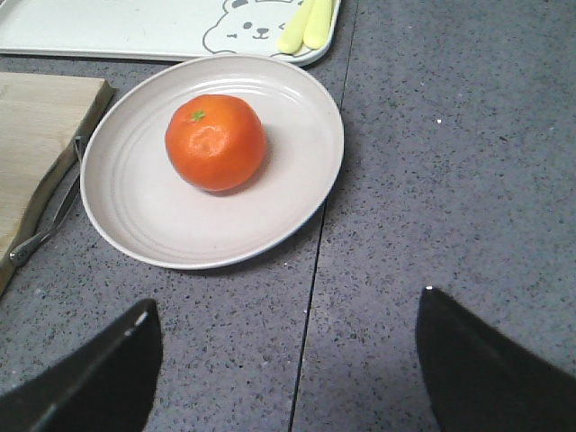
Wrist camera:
For alignment with the plate @ x=165, y=222, is a left correction of the hand required? Yes
Do you know how far the fingertips are from the orange? Report lengths in centimeters. Estimated at 19.6cm.
Is the white tray @ x=178, y=31 sitting left or right of the fingertips? Should be left.
Determine the vertical component, in the gripper camera image, of the white tray @ x=178, y=31's offset from the gripper's pointing line. Report lengths in centimeters. Should be 7.9cm up.
